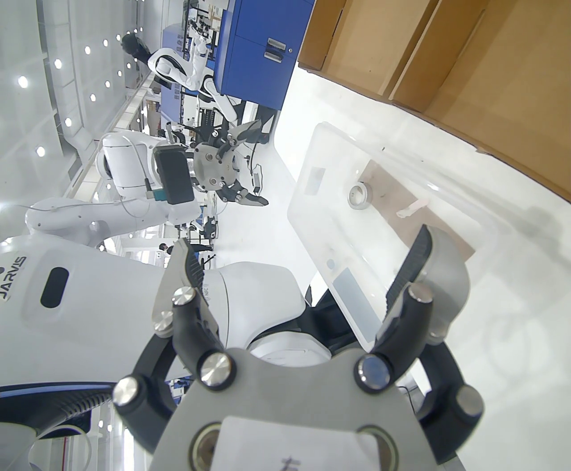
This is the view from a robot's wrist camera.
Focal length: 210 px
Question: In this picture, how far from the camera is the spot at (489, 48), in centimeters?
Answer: Somewhere near 22.4 cm.

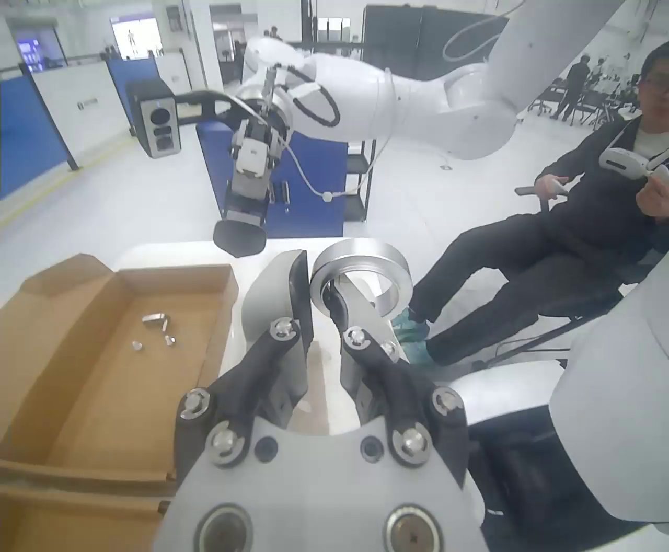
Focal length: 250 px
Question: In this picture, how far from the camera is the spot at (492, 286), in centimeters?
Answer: Somewhere near 143.6 cm.

